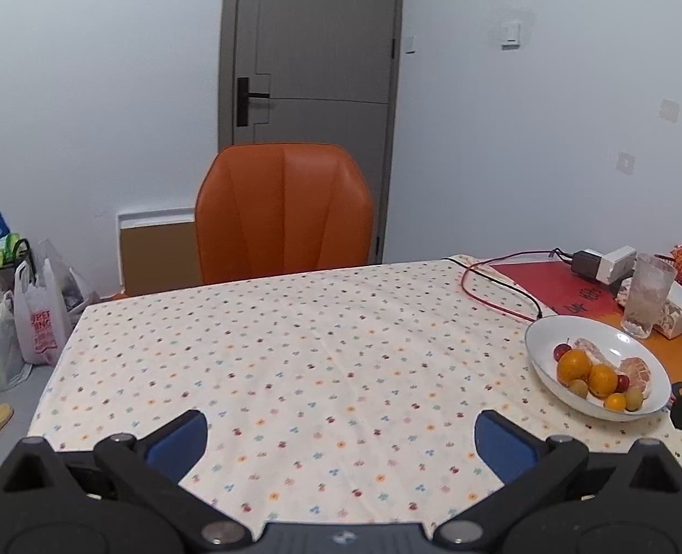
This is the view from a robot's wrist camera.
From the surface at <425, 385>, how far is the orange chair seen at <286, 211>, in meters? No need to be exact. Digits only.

0.8

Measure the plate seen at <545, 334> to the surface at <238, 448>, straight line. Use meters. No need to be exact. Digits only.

0.4

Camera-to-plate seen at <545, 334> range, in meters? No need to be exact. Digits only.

0.5

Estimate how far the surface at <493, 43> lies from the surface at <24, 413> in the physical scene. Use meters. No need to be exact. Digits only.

2.3

